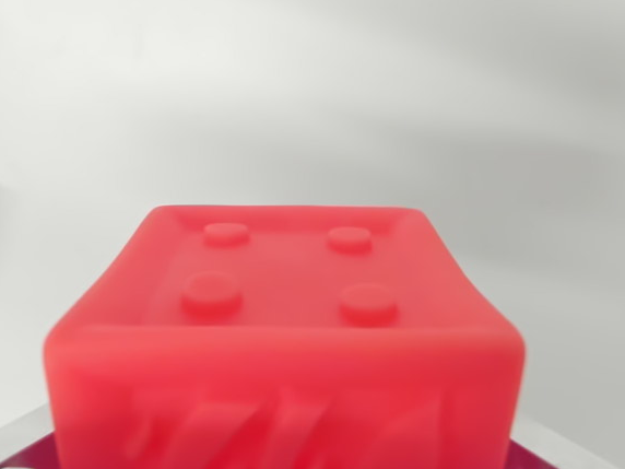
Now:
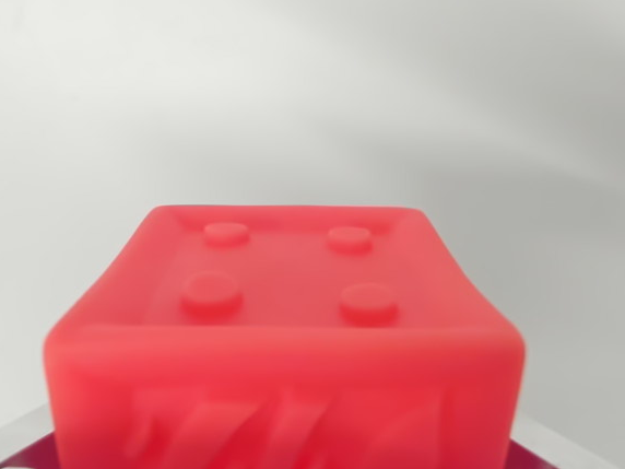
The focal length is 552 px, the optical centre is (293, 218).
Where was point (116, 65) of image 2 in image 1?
[235, 79]
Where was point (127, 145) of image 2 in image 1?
[250, 154]
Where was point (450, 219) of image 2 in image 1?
[565, 186]
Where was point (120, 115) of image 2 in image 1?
[242, 126]
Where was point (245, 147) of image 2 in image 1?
[361, 141]
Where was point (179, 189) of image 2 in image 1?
[301, 189]
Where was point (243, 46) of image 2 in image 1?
[353, 46]
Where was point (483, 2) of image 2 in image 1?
out of view
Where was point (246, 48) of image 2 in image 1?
[356, 47]
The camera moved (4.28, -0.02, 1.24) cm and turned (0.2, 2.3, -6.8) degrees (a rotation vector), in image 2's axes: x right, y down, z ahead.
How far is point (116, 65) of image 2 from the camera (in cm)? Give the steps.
Same point in image 1: (235, 79)
Lens distortion: small
Corrected for the turn = (235, 79) rotated by (-0.2, -2.3, 6.8) degrees = (229, 73)
Shift in x = 229 - 116 = 113 px
Pixels from centre = 229 - 293 = -64 px
Depth = (focal length * move right - pixels from centre * move ahead) / shift = (552 * 4.28 - (-64) * 1.24) / 113 = (2362.56 - (-79.36)) / 113 = 2441.92 / 113 = 21.6 cm
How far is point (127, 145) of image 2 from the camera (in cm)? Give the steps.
Same point in image 1: (250, 154)
Lens distortion: small
Corrected for the turn = (250, 154) rotated by (-0.2, -2.3, 6.8) degrees = (236, 150)
Shift in x = 236 - 127 = 109 px
Pixels from centre = 236 - 293 = -57 px
Depth = (focal length * move right - pixels from centre * move ahead) / shift = (552 * 4.28 - (-57) * 1.24) / 109 = (2362.56 - (-70.68)) / 109 = 2433.24 / 109 = 22.3 cm
